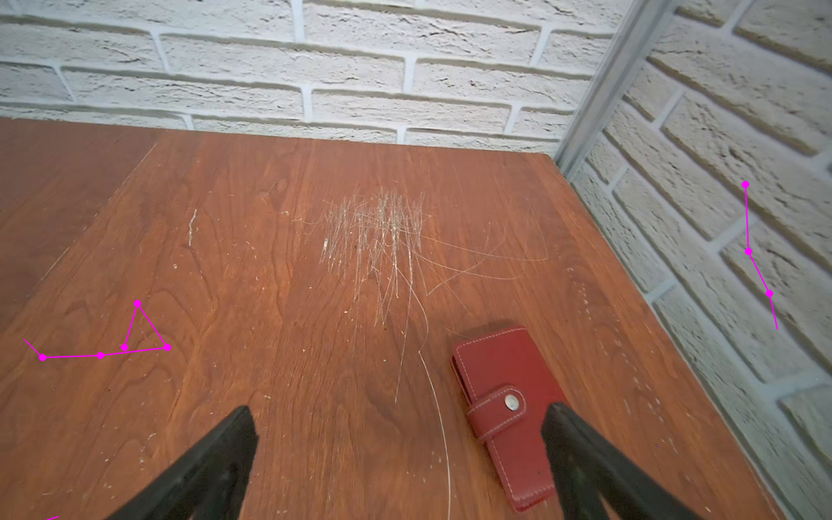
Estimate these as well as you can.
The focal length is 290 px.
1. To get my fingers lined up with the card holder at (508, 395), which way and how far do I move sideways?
Looks like 8.3 centimetres to the right.
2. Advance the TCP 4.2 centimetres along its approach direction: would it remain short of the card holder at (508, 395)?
yes
